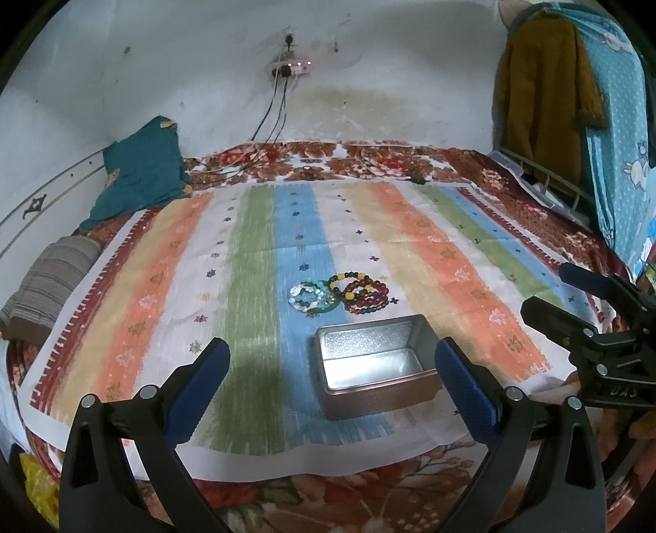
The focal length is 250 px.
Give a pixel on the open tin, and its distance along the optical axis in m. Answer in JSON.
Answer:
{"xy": [374, 365], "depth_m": 0.320}

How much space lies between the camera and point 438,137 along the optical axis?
1119mm

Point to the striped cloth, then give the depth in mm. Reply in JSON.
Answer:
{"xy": [430, 262], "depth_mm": 521}

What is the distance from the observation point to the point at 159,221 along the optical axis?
0.63 metres

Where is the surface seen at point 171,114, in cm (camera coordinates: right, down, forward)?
(-75.1, -72.8, 82.8)

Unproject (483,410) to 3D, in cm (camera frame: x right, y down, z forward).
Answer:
(4.9, 4.6, 6.2)

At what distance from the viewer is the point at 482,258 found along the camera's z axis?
0.55 m

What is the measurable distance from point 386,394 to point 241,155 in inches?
42.66

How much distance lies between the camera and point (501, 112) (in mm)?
967

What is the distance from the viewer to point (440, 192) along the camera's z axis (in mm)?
876

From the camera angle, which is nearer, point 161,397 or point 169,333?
point 161,397

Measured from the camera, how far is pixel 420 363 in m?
0.31

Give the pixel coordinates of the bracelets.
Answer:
[342,293]

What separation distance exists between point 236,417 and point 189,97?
1235mm

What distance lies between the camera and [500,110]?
970 millimetres

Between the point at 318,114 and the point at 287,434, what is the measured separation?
1.17m

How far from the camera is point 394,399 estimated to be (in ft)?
0.82

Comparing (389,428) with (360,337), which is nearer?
(389,428)

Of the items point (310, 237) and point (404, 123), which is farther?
point (404, 123)

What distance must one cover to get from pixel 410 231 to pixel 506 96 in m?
1.11
